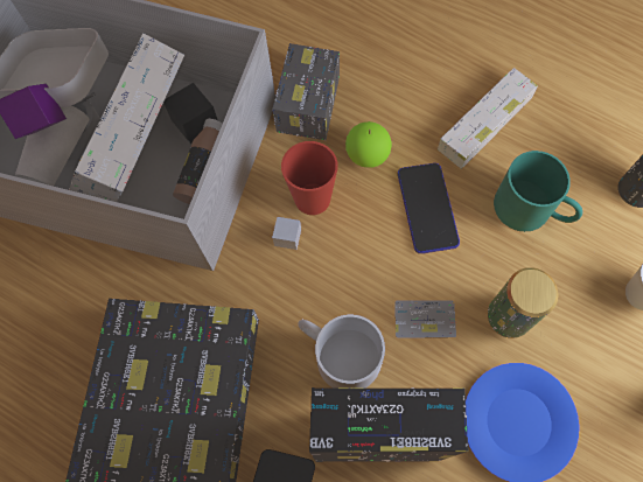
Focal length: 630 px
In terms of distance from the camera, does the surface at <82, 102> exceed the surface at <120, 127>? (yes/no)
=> yes
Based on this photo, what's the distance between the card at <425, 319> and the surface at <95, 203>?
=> The distance from the card at <425, 319> to the surface at <95, 203> is 18.0 inches.
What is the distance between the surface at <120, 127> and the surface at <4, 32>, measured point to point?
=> In the real scene, the surface at <120, 127> and the surface at <4, 32> are separated by 12.3 inches, point to point.
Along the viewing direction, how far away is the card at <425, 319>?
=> The card at <425, 319> has a depth from the camera of 34.9 inches.
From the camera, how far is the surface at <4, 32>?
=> Seen from the camera, the surface at <4, 32> lies at a depth of 38.8 inches.
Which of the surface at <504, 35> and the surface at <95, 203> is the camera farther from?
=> Checking the surface at <504, 35> against the surface at <95, 203>, the farther from the camera turns out to be the surface at <504, 35>.
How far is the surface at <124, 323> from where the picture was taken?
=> The surface at <124, 323> appears at a camera distance of 33.1 inches.
